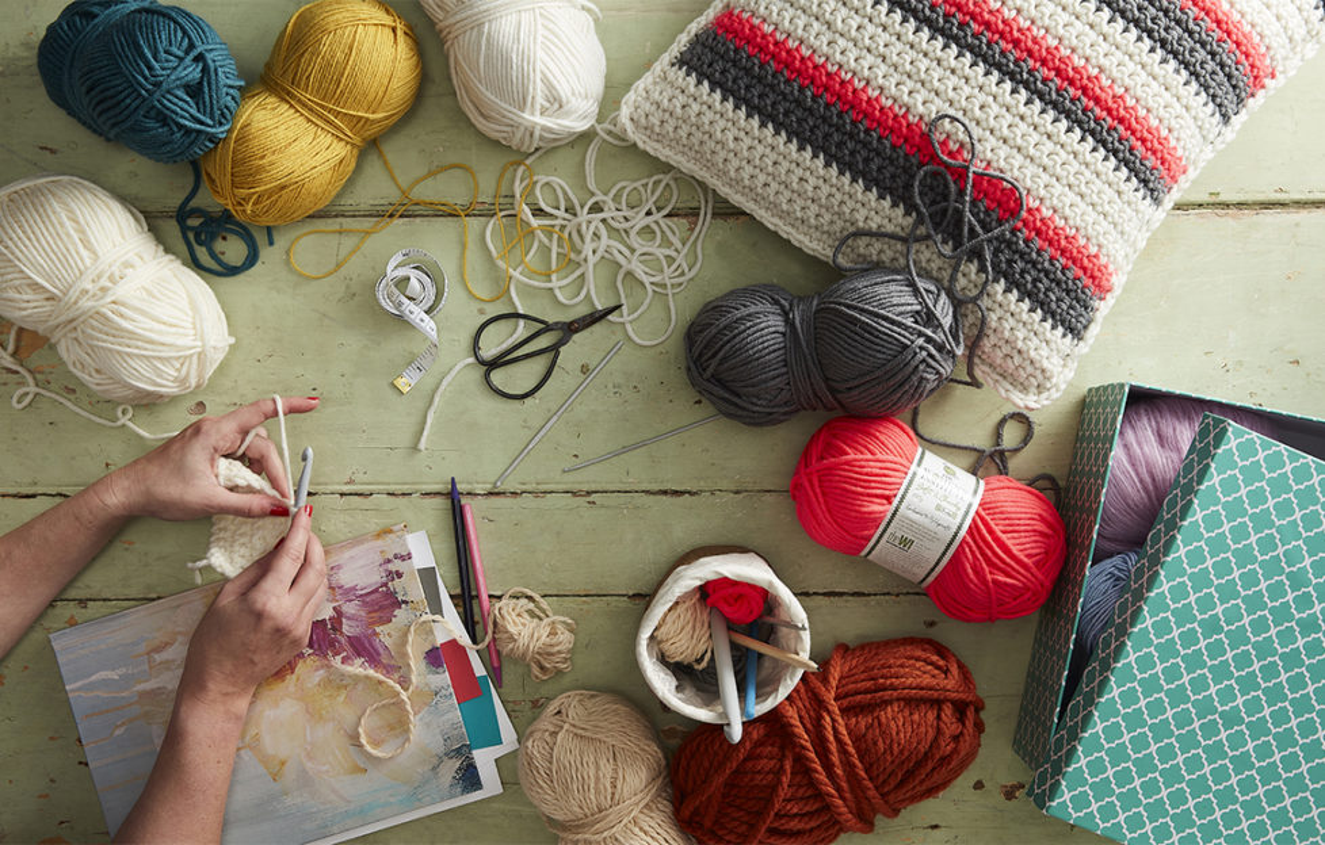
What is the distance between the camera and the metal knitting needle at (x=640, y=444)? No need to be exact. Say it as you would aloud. seven hundred eleven millimetres
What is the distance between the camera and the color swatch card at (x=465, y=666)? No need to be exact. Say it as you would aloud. seven hundred twelve millimetres
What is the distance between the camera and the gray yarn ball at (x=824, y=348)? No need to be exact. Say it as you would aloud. six hundred thirty-six millimetres
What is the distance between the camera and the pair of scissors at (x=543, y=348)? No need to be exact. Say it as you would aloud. seven hundred nine millimetres
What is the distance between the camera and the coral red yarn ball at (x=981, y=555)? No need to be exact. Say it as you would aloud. six hundred fifty millimetres
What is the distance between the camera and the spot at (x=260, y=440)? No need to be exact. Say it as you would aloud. six hundred ninety-two millimetres
